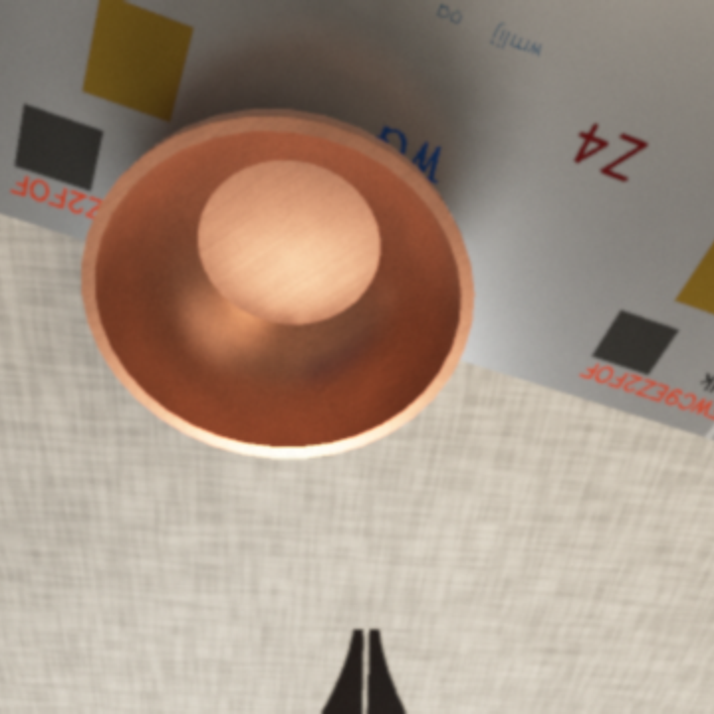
Is the bowl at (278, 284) at a distance of less than 5 centimeters from the tips of the gripper fingers? Return JSON.
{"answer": false}
how far should the hand go to the side and up or down to be in front of the surface at (346, 643)
(Unit: cm) No need to be exact. Return JSON. Positive means right and down.
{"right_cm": -1, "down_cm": 11}
TCP to the surface at (691, 338), side/vertical/depth components, in cm? No need to be exact. Return JSON. Positive means right and down and forward.
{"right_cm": 9, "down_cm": -3, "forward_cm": 10}
Determine the axial distance between the fingertips and the surface at (346, 643). (Unit: cm) No need to be exact. Return JSON.
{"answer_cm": 13}
